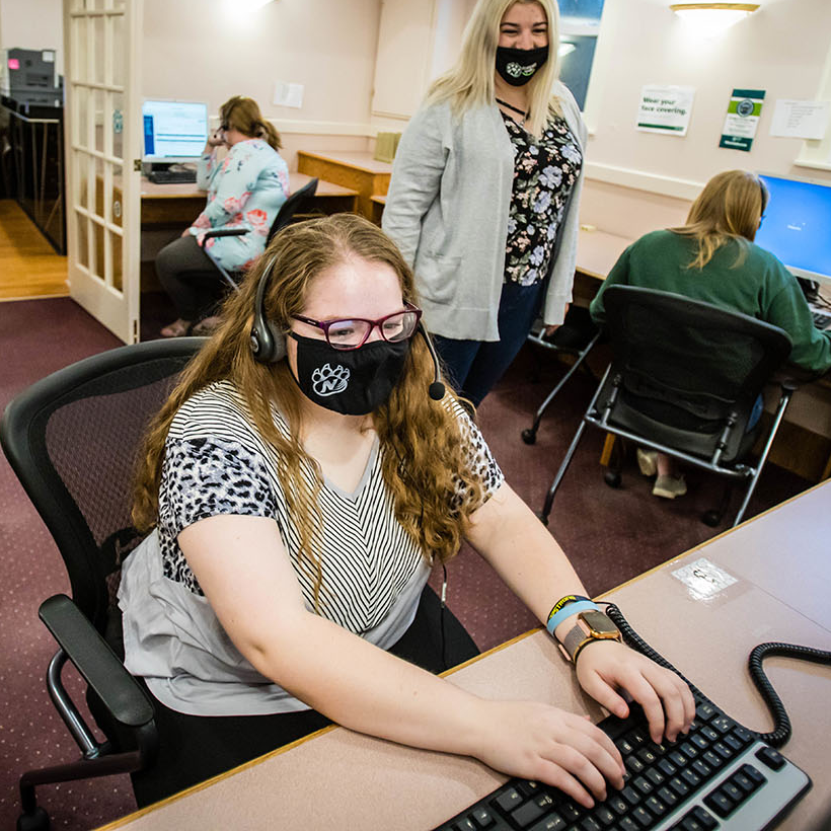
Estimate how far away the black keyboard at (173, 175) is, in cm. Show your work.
Opposite edges: (144, 173), (196, 174)
Actual size ≈ 30.4 cm
Apparent size = sqrt((196 - 144)^2 + (174 - 173)^2) = 52 px
Focal length ≈ 710 px
Depth = focal length * actual size / apparent size = 710 * 30.4 / 52 = 415.1 cm
